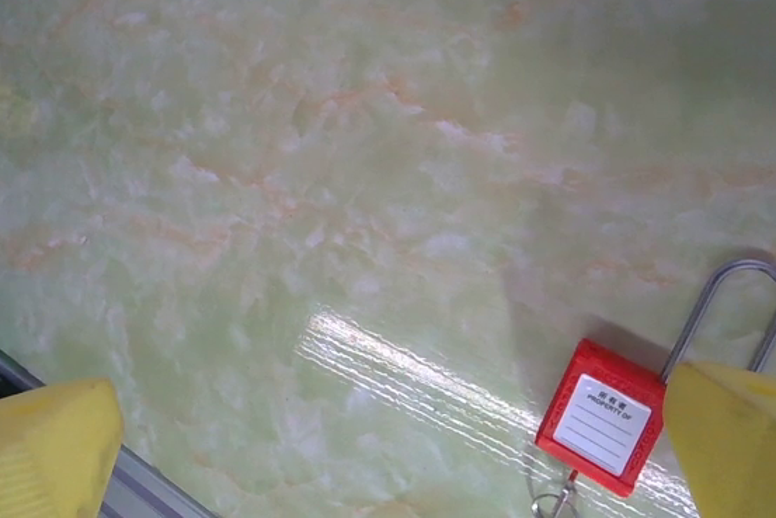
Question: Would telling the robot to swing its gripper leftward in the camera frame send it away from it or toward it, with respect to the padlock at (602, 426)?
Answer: away from it

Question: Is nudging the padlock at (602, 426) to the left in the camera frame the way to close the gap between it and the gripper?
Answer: yes

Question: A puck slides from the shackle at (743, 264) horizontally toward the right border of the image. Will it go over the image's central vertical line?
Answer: no

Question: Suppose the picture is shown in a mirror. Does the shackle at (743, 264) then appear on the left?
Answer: yes

